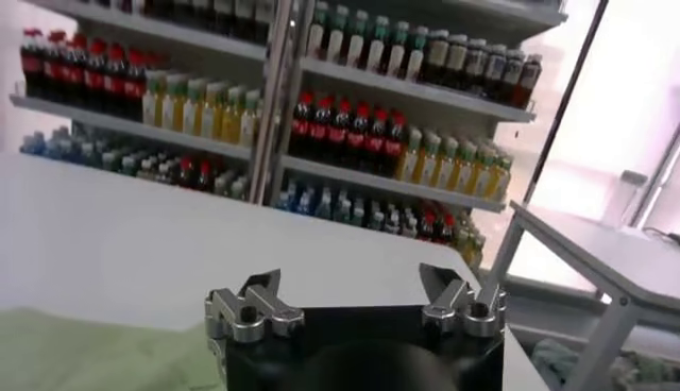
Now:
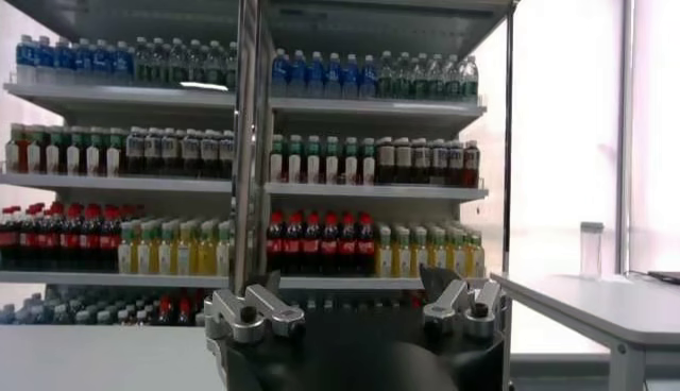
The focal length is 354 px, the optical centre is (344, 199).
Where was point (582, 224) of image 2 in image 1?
[625, 173]
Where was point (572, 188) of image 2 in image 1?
[621, 130]
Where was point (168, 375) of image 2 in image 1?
[195, 240]
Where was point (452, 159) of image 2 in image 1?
[508, 72]
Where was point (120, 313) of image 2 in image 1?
[144, 163]
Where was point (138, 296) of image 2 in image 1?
[160, 150]
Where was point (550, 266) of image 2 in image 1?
[567, 203]
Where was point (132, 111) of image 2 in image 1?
out of view
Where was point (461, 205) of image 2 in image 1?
[500, 124]
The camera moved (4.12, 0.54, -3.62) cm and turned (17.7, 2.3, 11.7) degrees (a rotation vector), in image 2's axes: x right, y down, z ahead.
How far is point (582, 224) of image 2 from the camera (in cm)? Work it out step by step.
Same point in image 1: (625, 173)
Lens distortion: small
Corrected for the turn = (625, 173) rotated by (-17.7, -2.3, -11.7) degrees = (603, 228)
Shift in x = 603 − 582 = 21 px
Pixels from centre = 603 − 344 = 259 px
Depth = (focal length × move right − pixels from centre × move ahead) / shift = (354 × 4.12 − 259 × (-3.62)) / 21 = (1458.48 − (-937.58)) / 21 = 2396.06 / 21 = 114.1 cm
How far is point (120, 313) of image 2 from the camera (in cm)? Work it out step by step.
Same point in image 1: (144, 163)
Lens distortion: small
Corrected for the turn = (144, 163) rotated by (-17.7, -2.3, -11.7) degrees = (125, 319)
Shift in y = 319 − 313 = 6 px, too small to triangulate
Depth ≈ 128.6 cm
